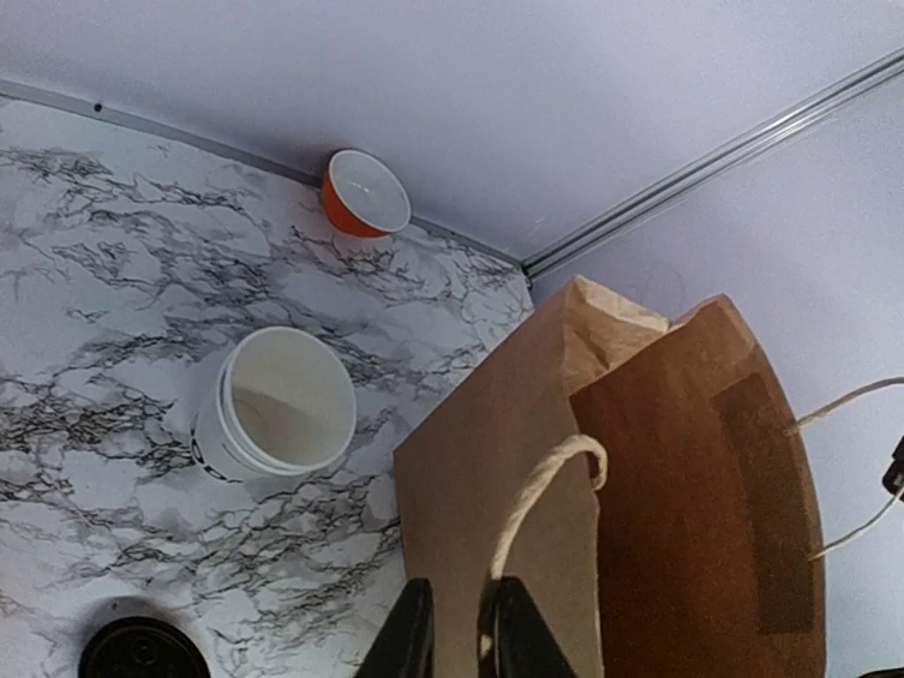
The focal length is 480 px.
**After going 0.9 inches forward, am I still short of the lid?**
Yes

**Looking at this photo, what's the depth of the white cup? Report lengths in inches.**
13.5 inches

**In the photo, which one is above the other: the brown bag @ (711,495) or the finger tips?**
The brown bag @ (711,495)

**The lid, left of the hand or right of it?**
Left

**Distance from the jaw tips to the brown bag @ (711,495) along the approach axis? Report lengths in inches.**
4.5 inches

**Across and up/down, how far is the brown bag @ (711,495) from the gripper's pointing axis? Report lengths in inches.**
Right: 5.4 inches / down: 3.2 inches

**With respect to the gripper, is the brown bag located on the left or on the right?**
Right

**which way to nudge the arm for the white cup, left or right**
Left

